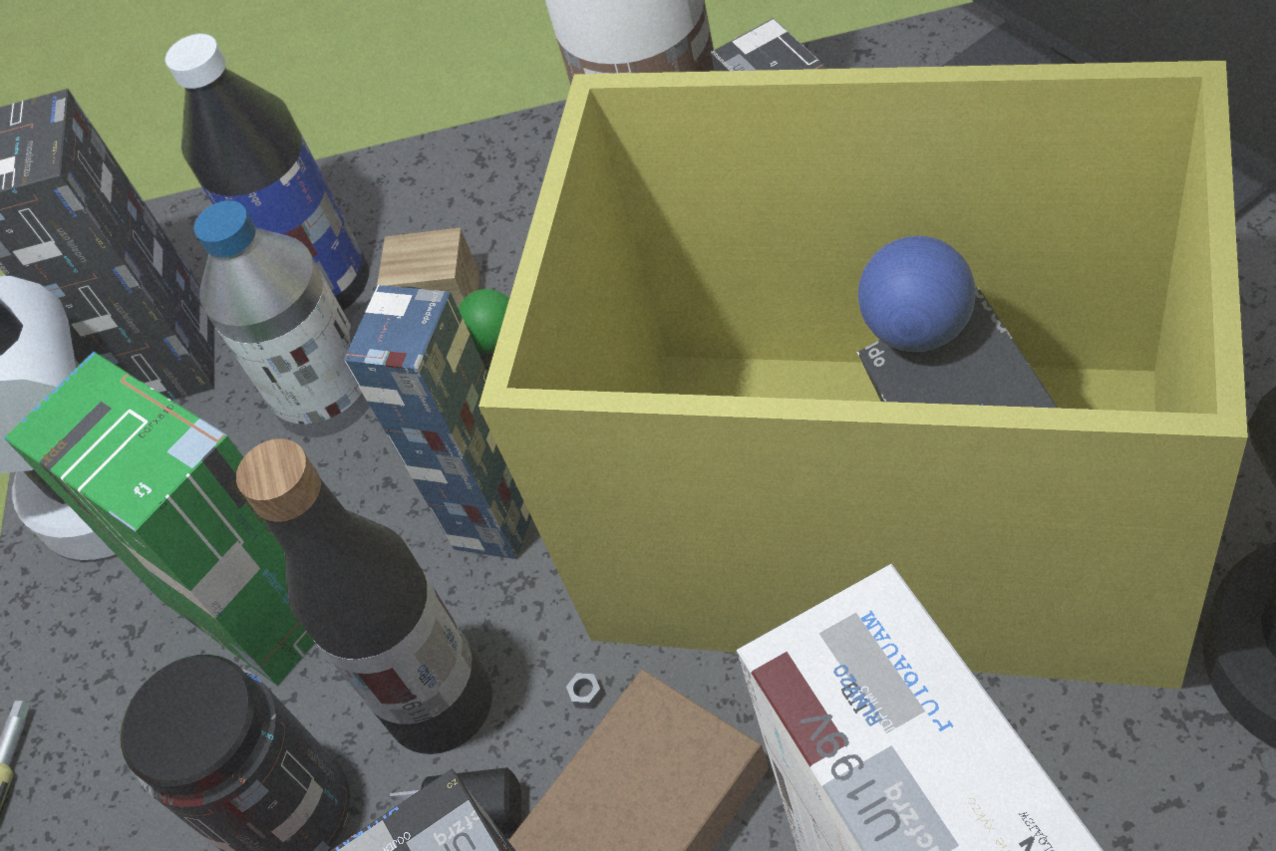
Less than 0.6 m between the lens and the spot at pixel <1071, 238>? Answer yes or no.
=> No.
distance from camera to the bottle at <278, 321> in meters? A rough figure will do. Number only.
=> 0.82
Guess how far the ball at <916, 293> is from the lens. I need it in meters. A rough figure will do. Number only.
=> 0.69
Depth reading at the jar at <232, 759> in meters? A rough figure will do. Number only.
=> 0.65
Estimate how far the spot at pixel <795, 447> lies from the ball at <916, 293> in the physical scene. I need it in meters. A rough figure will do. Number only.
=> 0.14
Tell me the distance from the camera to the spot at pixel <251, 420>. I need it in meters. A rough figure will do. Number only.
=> 0.92
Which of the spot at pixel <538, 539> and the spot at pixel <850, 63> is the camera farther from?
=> spot at pixel <850, 63>
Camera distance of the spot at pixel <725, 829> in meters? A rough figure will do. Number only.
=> 0.71
